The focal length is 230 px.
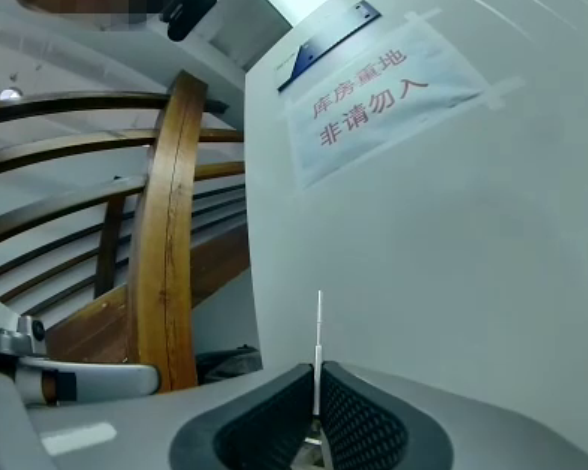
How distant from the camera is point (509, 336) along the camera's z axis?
0.471 feet

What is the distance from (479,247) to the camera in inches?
7.24

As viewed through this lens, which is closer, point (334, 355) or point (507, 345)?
point (507, 345)

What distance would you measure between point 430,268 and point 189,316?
61.7 cm

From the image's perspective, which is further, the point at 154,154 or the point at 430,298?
the point at 154,154

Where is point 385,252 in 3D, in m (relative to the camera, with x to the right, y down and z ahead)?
(0.110, 0.020, 0.258)

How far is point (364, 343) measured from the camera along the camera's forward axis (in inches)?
9.83

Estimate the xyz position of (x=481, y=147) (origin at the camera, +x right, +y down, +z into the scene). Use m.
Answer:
(0.204, -0.104, 0.198)

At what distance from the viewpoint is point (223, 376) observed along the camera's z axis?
99.0 cm

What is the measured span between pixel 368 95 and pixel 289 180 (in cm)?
19.7

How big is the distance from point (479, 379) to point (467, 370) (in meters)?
0.02

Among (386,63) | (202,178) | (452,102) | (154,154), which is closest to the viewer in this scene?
(452,102)

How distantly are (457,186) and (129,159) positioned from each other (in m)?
2.47

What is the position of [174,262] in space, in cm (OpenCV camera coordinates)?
(-34.9, 7.5, 62.6)

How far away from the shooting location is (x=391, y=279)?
9.65 inches

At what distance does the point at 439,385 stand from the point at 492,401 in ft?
0.19

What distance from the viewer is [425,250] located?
0.735 feet

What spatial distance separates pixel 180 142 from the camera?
790 mm

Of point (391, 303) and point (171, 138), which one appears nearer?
point (391, 303)

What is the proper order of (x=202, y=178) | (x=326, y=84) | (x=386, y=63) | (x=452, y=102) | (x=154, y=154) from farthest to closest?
(x=202, y=178) > (x=154, y=154) > (x=326, y=84) > (x=386, y=63) > (x=452, y=102)

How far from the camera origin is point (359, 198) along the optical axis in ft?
0.98

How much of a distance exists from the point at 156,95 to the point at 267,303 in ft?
3.19

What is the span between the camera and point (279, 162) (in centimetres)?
44.8
